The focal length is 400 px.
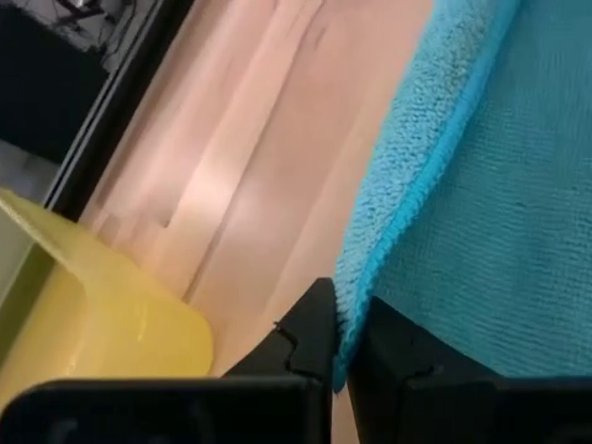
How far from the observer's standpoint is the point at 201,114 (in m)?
0.246

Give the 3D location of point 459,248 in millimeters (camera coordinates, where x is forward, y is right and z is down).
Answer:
(136, 56, 9)

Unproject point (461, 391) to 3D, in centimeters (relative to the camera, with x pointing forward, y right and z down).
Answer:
(4.1, 1.7, 1.8)

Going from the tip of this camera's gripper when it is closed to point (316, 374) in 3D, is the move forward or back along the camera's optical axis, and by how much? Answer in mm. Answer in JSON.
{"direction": "back", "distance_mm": 51}

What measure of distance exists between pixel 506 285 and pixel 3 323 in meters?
0.297

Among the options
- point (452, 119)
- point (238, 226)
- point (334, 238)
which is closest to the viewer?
point (452, 119)

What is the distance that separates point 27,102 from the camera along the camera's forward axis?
1.965 metres

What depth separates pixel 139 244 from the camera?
237 mm

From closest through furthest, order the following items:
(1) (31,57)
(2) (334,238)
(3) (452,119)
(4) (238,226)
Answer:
(3) (452,119) → (2) (334,238) → (4) (238,226) → (1) (31,57)

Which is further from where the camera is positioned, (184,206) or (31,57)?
(31,57)

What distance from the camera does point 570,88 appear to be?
0.132 m

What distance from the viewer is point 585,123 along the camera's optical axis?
127 mm

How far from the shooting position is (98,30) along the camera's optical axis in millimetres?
2585

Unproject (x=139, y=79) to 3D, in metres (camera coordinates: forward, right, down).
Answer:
(0.292, -0.114, -0.104)

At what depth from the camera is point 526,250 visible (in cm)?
12.5

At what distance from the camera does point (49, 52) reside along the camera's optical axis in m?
1.994

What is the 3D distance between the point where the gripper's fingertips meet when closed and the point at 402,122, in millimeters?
58

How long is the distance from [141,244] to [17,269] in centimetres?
9.6

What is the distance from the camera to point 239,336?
0.175m

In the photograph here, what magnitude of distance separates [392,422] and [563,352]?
0.261ft

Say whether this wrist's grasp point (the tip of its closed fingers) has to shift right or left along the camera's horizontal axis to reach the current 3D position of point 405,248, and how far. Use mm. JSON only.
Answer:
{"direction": "right", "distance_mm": 29}

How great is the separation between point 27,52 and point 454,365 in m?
2.434

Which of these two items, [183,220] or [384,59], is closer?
[384,59]

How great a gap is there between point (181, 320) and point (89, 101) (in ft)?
7.903

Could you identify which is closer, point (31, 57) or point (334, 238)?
point (334, 238)

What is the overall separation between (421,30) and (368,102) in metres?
0.039

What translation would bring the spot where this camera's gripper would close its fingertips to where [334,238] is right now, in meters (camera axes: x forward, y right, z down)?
(0.055, 0.005, -0.013)
